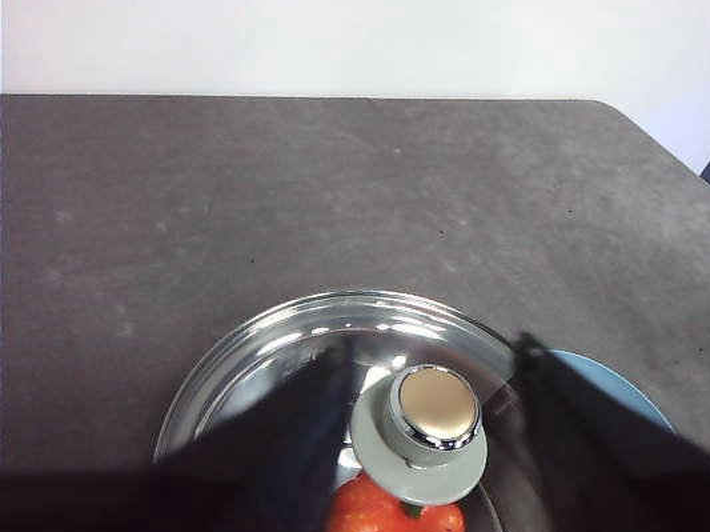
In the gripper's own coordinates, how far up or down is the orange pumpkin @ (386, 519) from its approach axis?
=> down: 18.6 centimetres
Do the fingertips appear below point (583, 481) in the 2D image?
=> no
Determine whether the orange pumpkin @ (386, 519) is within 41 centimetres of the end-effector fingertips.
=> yes
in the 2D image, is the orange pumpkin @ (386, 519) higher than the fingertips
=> no
